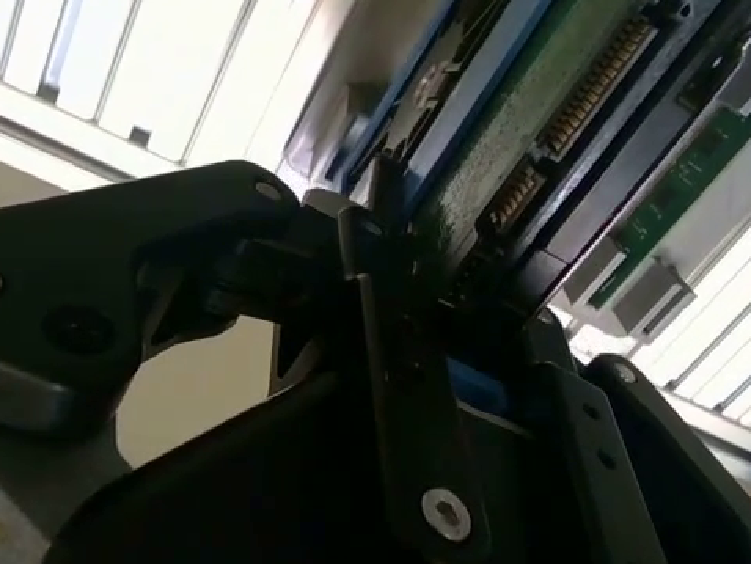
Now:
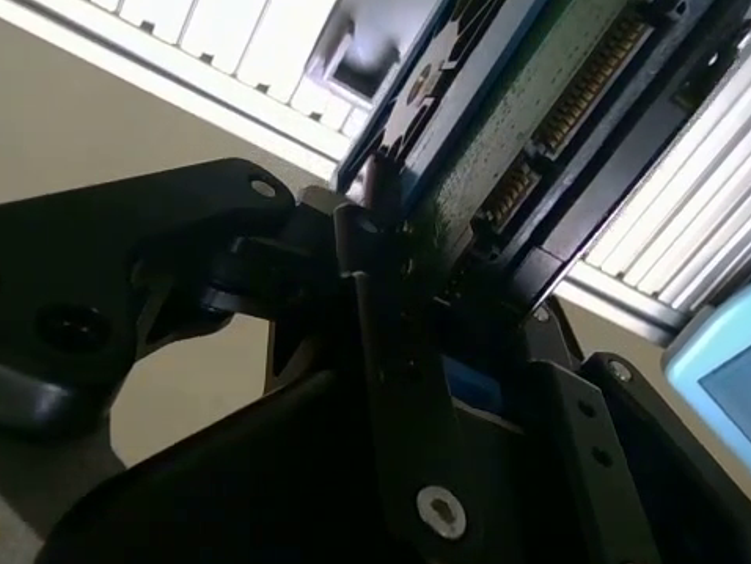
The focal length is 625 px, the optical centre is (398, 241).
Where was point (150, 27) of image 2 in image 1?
[51, 96]
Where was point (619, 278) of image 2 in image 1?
[718, 412]
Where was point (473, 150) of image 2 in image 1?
moved
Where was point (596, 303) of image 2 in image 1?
hidden
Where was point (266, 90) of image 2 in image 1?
hidden
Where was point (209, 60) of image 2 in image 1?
[143, 141]
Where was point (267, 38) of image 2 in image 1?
[226, 111]
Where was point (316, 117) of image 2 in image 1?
hidden
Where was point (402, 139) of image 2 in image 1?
moved
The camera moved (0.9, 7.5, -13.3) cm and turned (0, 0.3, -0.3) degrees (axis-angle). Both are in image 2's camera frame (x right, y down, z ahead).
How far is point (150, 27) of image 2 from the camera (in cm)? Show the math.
Match in image 1: (51, 96)
Lens distortion: small
Without the rotation = (51, 96) rotated by (0, -0.3, 0.3) degrees = (47, 94)
Shift in x = 47 - 150 = -103 px
Pixels from centre = 47 - 398 = -351 px
Depth = (focal length × move right - pixels from centre × move ahead) / shift = (625 × 0.9 - (-351) × (-13.3)) / (-103) = (562.5 - 4668.3) / (-103) = -4105.8 / (-103) = 39.9 cm
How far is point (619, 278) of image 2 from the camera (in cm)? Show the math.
Match in image 1: (718, 412)
Lens distortion: small
Without the rotation = (718, 412) rotated by (0, -0.3, 0.3) degrees = (713, 413)
Shift in y = 413 - 278 = 135 px
Pixels from centre = 413 - 241 = 172 px
Depth = (focal length × move down - pixels from centre × move ahead) / shift = (625 × 7.5 - 172 × (-13.3)) / 135 = (4687.5 - (-2287.6)) / 135 = 6975.1 / 135 = 51.7 cm
